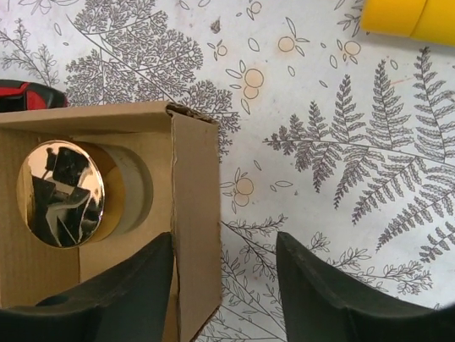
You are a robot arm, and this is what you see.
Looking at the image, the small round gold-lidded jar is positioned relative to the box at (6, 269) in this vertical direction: up.
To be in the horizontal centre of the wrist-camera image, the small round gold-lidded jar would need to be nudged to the right.
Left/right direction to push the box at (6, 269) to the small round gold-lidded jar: right.
